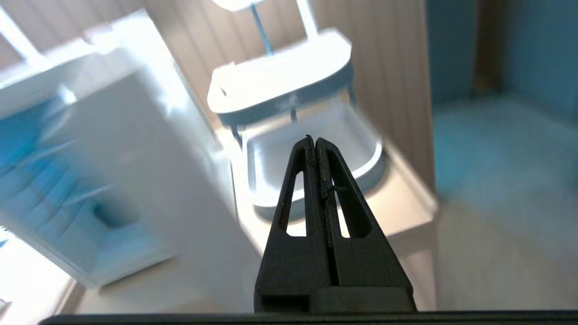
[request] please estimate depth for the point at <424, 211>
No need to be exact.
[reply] 0.57 m
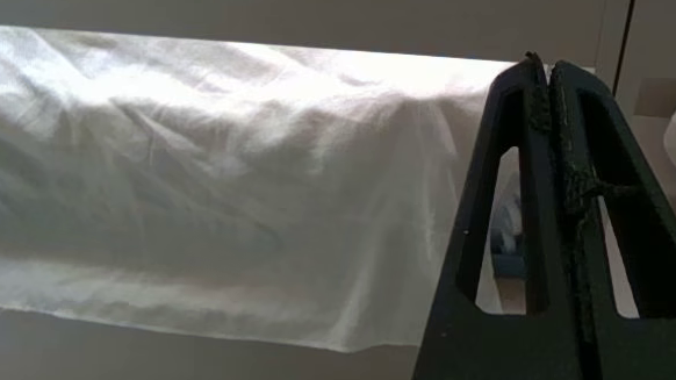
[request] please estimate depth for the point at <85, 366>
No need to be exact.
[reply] 1.06 m
